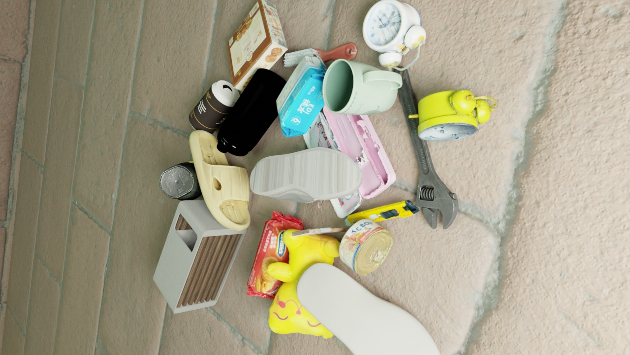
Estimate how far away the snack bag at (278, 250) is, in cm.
88.6
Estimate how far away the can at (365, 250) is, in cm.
73.9
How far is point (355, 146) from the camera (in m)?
0.79
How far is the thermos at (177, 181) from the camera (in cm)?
104.0
